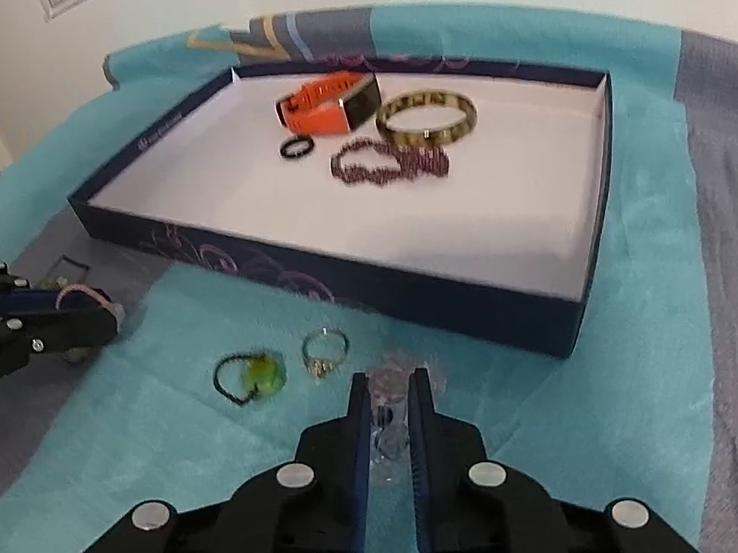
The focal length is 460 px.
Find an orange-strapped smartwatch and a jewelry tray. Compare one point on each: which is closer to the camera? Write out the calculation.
Orange-strapped smartwatch: pixel (337, 103), depth ≈ 26.5 cm
Jewelry tray: pixel (489, 253), depth ≈ 19.4 cm
Depths: 19.4 < 26.5
Closer to the camera: jewelry tray
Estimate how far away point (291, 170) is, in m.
0.265
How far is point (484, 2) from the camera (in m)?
0.325
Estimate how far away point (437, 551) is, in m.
0.061
